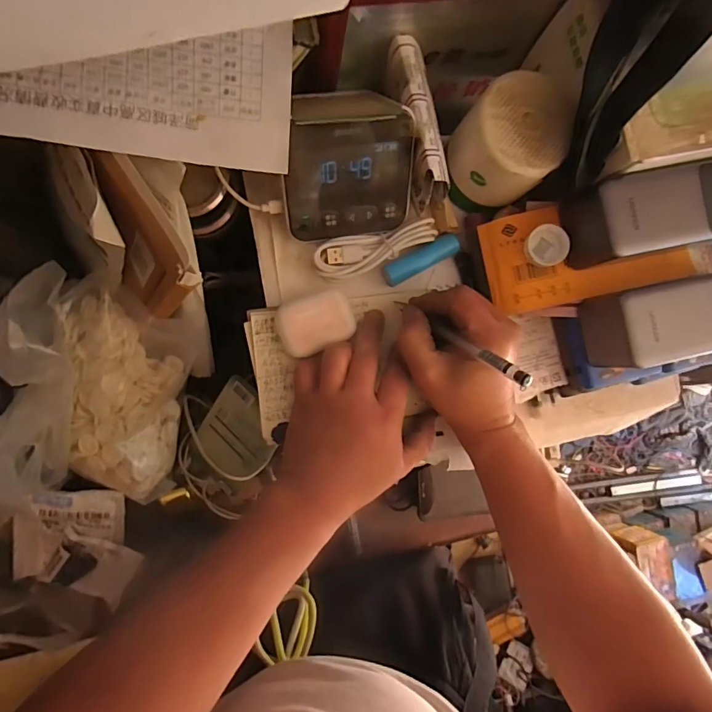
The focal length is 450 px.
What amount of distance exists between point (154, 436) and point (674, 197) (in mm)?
475

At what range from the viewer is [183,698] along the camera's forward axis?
0.245 meters

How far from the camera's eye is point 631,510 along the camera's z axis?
1.320 meters

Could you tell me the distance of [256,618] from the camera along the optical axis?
0.280 m

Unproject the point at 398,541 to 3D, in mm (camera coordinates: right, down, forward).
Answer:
(54, 237, 575)

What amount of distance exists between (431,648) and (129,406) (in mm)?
381

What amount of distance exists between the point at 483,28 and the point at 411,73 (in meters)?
0.078

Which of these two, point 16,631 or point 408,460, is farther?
point 16,631

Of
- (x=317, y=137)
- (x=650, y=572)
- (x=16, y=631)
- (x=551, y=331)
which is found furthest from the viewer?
(x=650, y=572)

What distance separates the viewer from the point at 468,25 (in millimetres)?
328

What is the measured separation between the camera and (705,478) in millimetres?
1368

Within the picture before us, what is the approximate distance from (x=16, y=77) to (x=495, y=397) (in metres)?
0.353

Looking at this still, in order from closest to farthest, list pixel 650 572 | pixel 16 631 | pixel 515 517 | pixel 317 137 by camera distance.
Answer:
pixel 317 137, pixel 515 517, pixel 16 631, pixel 650 572

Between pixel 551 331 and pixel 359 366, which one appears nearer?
pixel 359 366

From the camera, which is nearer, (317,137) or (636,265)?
(317,137)

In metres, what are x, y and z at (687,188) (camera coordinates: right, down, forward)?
(0.223, -0.113, 0.303)

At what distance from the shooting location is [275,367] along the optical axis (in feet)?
1.169

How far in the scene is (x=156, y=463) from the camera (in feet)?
1.488

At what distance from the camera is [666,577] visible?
1.176 m

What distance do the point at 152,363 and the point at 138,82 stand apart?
24.3 centimetres

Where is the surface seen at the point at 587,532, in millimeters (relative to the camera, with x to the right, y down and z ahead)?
(161, 123, 313)

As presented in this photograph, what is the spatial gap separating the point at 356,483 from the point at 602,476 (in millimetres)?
1281

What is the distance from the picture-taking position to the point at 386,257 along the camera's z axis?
0.358m
